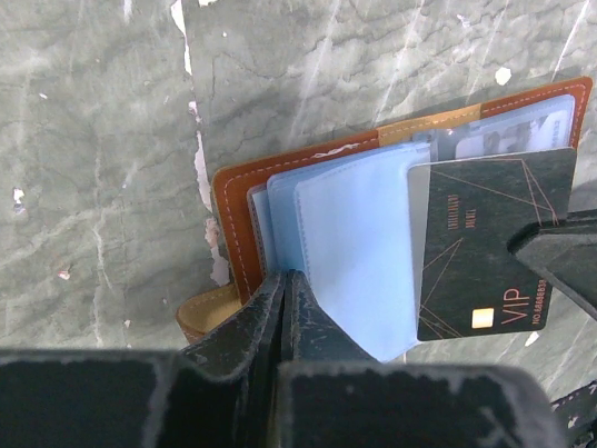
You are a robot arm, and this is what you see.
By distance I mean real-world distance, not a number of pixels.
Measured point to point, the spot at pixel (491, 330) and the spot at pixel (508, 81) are 4.0 inches apart.
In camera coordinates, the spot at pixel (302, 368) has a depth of 1.3 inches.
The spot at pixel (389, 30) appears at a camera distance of 5.4 inches.
